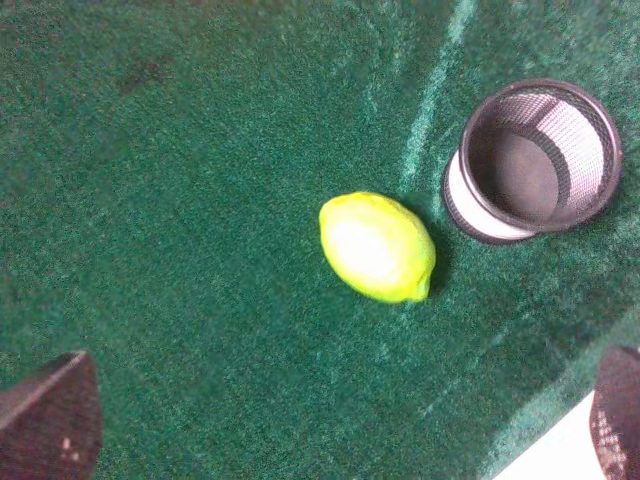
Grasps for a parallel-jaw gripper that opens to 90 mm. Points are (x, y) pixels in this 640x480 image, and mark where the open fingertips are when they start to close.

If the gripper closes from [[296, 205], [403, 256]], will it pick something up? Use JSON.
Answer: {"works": false, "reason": "finger_hits_object"}

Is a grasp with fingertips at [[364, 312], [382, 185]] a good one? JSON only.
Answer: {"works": true}

